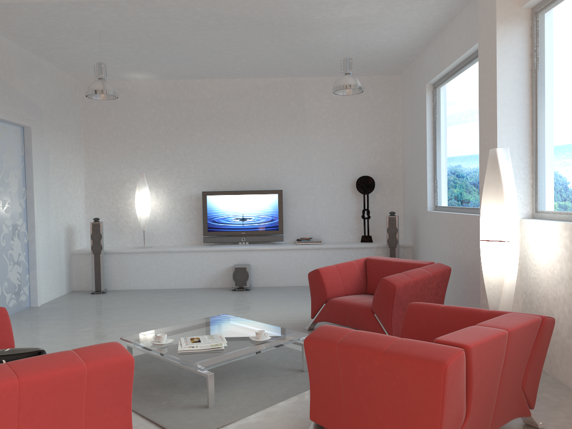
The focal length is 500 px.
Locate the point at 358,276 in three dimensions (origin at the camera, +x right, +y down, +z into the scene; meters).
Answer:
(0.80, 0.68, 5.42)

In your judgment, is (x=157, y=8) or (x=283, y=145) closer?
(x=157, y=8)

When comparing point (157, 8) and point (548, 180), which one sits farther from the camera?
point (157, 8)

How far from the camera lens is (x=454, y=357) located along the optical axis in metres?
2.17

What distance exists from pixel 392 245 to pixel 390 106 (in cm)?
250

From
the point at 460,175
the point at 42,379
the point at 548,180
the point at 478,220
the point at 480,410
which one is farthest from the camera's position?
the point at 460,175

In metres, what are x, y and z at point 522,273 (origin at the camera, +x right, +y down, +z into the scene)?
(2.05, 0.51, 4.31)

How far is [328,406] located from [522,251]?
98.1 inches

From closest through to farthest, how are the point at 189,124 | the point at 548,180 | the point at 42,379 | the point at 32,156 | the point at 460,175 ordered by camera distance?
the point at 42,379
the point at 548,180
the point at 460,175
the point at 32,156
the point at 189,124

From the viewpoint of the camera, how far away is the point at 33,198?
6.80m

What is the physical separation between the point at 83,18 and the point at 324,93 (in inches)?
164

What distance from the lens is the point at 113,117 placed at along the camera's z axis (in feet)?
28.0

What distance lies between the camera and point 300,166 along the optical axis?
8.57m

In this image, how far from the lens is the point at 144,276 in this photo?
26.3ft

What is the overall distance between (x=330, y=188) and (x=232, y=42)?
10.2 ft

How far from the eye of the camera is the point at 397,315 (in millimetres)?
4488

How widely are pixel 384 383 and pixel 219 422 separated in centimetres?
126

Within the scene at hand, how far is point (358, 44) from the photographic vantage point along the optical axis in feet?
22.2

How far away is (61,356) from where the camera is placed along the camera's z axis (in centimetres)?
235

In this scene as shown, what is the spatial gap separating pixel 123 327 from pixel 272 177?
12.7ft

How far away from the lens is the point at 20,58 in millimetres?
6546

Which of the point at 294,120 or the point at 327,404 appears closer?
the point at 327,404

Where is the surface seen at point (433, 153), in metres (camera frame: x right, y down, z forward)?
(2.11, -0.87, 7.08)
